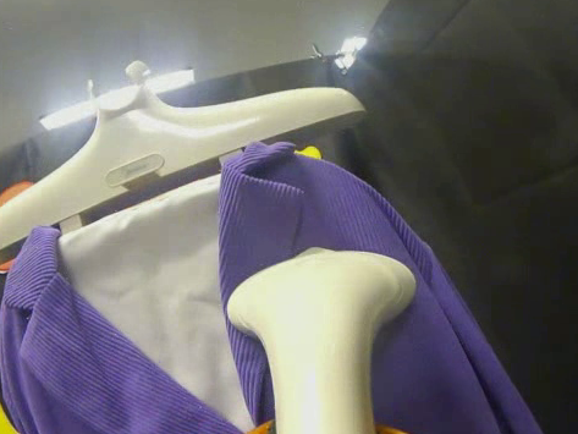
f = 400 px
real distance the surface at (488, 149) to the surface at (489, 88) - 139 mm
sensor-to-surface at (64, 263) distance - 263 mm
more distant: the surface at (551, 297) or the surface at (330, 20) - The surface at (330, 20)
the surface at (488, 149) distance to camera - 700 mm
